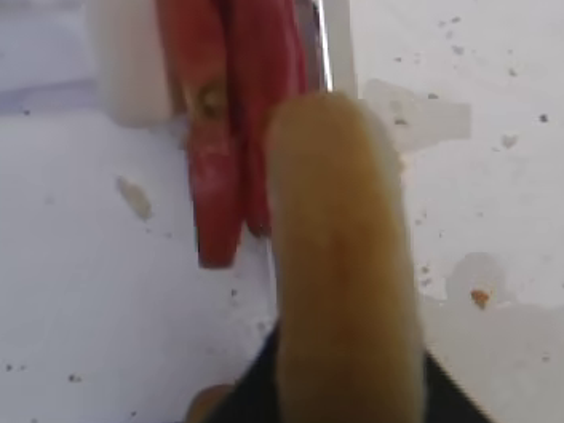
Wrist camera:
Checking the spot at (154, 56) against the spot at (529, 29), the farther from the camera turns out to be the spot at (529, 29).
Checking the spot at (315, 11) against the spot at (323, 364), the farther from the camera turns out to be the spot at (315, 11).
The spot at (563, 355) appears at a camera distance of 10 inches.
